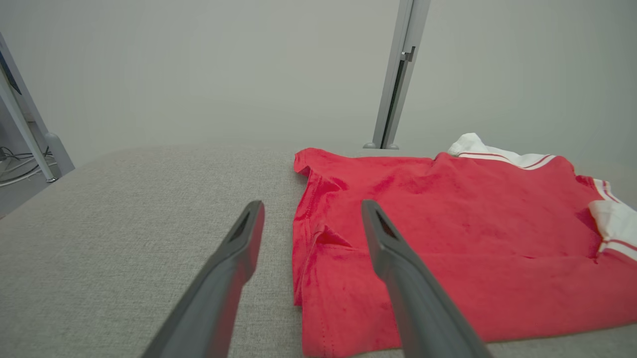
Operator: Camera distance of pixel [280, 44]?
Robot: 60.5 cm.
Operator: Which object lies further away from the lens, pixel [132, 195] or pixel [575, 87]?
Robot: Pixel [575, 87].
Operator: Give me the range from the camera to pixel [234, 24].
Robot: 57.6 cm.
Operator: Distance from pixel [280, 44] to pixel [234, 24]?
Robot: 12.0 cm.
